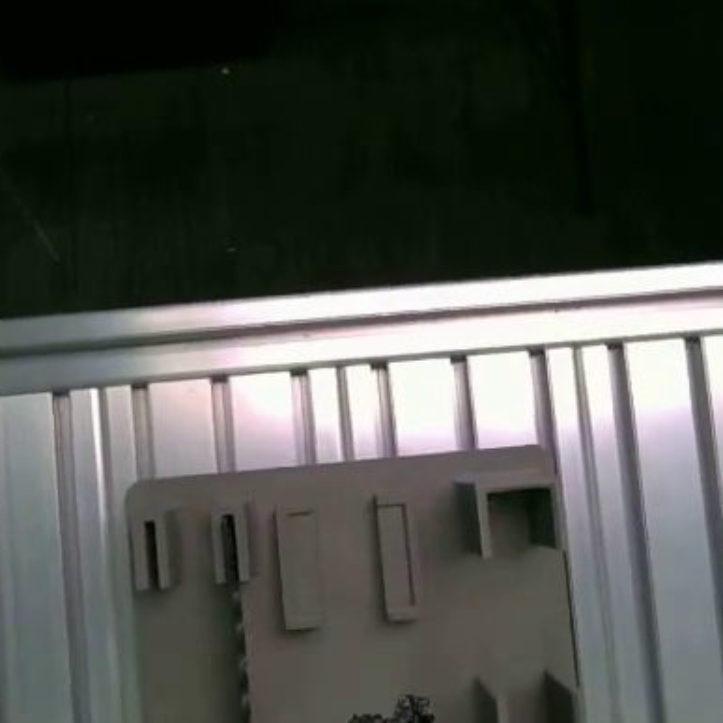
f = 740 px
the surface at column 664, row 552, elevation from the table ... 0.0 cm
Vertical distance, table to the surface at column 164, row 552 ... 2.7 cm
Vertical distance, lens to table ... 36.4 cm
